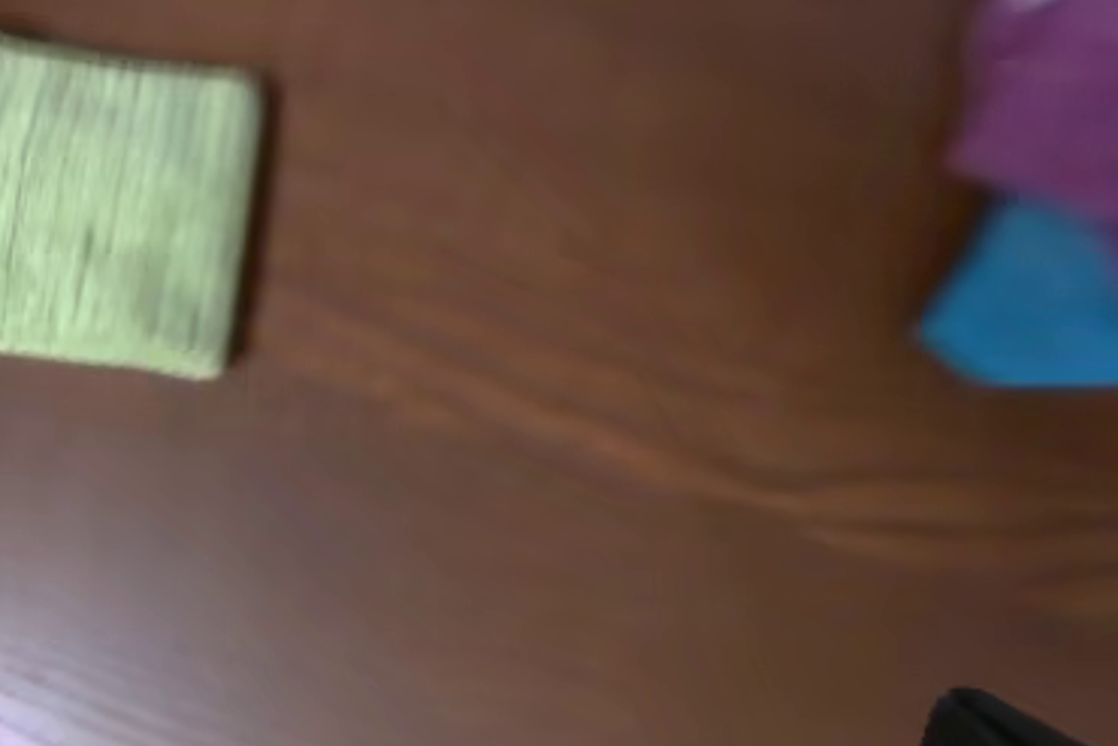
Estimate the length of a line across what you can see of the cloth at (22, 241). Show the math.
Physical size ≈ 13.1 cm
Edges: (4, 350), (55, 49)
Size in the image = √((55 - 4)² + (350 - 49)²) = 305 px
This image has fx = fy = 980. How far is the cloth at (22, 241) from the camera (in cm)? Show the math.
Depth = focal length · physical size / size in the image = 980 · 13.1 / 305 = 42.1 cm
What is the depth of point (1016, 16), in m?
0.448
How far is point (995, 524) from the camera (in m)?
0.431
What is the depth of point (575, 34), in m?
0.448
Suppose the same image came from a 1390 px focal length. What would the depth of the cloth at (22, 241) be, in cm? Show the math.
Depth = focal length · physical size / size in the image = 1390 · 13.1 / 305 = 59.7 cm
